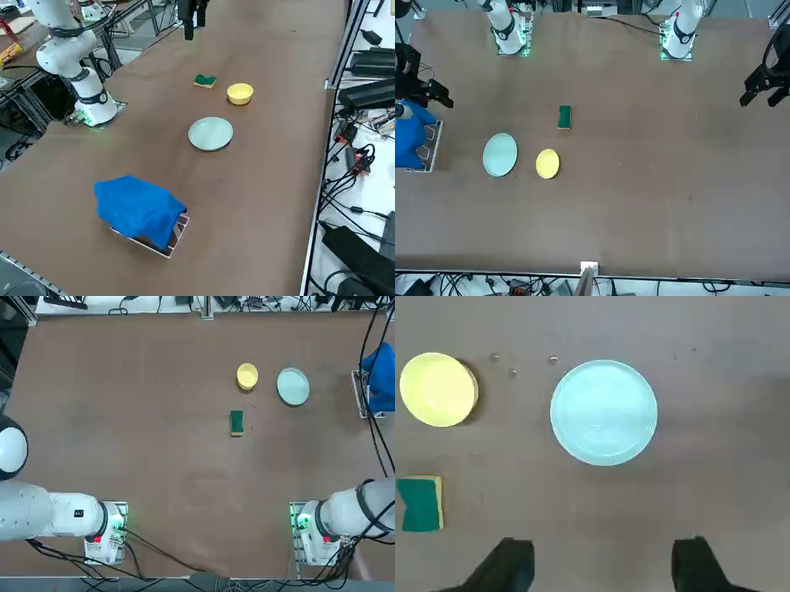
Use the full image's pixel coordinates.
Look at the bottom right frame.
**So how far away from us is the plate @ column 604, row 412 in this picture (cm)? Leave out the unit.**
57.6

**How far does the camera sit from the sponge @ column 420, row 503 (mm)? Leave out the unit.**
587

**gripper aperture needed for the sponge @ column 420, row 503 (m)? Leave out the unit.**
0.067

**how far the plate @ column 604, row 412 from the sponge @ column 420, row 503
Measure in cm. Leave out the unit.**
37.2

